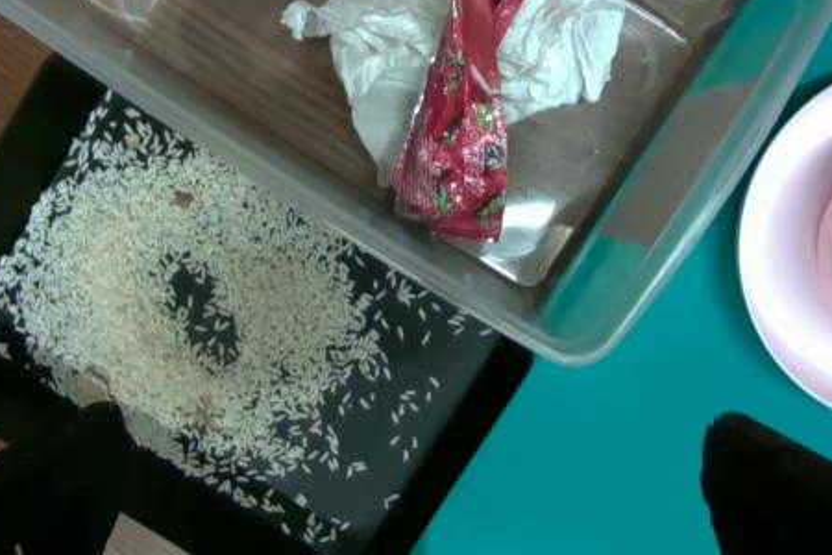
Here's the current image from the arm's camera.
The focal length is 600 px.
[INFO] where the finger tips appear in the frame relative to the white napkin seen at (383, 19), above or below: below
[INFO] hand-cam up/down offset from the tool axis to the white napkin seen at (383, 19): up: 3.8 centimetres
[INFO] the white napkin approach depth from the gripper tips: 20.1 centimetres
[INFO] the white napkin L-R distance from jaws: left: 1.6 centimetres
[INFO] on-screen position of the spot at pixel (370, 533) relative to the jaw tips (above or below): below
